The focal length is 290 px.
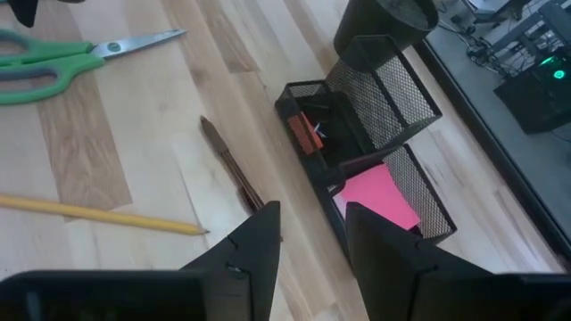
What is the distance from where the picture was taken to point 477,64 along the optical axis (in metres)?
2.610

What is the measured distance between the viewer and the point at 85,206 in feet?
0.724

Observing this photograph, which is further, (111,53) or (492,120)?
(492,120)

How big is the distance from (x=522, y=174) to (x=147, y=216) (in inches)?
20.35

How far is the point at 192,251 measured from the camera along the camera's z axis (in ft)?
0.775

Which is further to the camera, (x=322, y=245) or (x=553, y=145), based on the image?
(x=553, y=145)

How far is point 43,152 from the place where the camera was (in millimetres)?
225

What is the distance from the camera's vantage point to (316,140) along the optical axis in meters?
0.305

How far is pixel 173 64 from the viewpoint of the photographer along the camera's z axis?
1.004 ft

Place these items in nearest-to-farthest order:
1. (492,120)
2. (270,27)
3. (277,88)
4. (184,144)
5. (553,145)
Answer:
(184,144)
(277,88)
(270,27)
(492,120)
(553,145)

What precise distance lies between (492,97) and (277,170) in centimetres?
285.1

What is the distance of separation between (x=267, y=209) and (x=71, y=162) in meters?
0.212

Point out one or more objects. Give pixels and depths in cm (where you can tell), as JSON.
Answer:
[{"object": "black mesh organizer", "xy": [358, 125]}, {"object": "dark pencil", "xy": [231, 165], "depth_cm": 28.0}, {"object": "yellow pencil", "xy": [98, 214], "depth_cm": 21.9}]

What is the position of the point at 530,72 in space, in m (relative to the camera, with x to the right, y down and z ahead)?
(1.951, -0.721, 2.302)

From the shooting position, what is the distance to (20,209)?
20.5 centimetres

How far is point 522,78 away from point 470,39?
62.0 centimetres

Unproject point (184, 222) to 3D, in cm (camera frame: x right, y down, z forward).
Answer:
(-8.6, 5.0, 24.3)

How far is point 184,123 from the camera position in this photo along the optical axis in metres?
0.282
